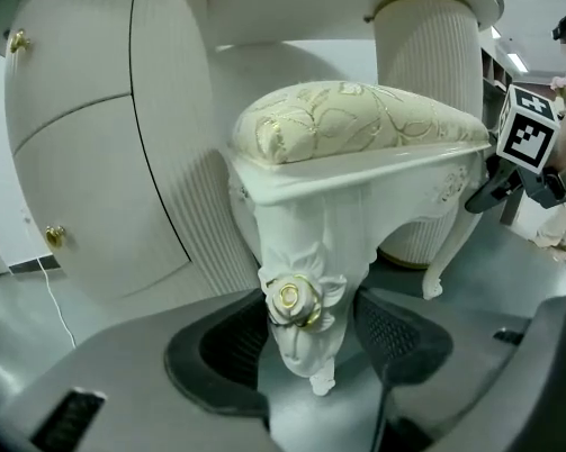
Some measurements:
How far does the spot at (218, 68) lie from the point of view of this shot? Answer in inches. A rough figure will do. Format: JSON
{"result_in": 17}
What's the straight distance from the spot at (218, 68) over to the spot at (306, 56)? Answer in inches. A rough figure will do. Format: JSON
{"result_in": 13}
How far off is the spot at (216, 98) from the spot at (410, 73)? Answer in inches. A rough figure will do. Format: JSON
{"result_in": 24}
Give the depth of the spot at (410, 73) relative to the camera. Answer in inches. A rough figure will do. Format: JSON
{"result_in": 9}
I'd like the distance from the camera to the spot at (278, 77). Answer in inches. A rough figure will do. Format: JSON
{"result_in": 19}
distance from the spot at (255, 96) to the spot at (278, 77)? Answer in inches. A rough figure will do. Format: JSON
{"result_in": 4}
